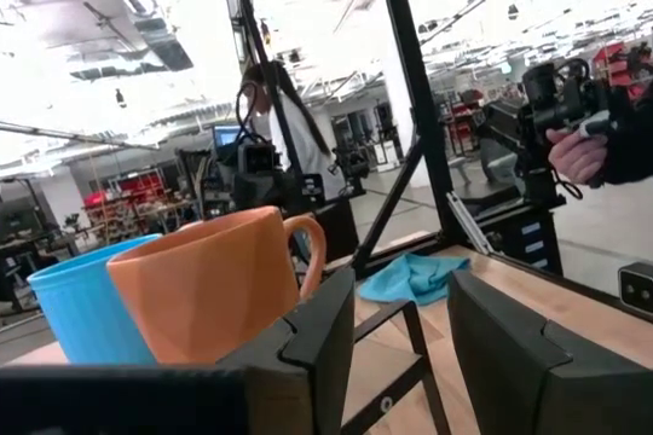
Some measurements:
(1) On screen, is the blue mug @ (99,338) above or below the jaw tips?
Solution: below
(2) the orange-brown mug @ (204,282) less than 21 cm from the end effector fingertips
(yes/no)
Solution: yes
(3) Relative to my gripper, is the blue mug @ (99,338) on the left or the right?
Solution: left
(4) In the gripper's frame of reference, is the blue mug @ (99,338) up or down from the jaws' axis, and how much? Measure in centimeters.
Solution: 11.2 down
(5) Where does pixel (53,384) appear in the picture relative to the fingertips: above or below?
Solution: below
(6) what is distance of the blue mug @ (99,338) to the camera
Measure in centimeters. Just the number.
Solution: 26.6
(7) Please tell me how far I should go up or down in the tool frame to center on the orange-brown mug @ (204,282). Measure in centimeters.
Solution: 3.1 down
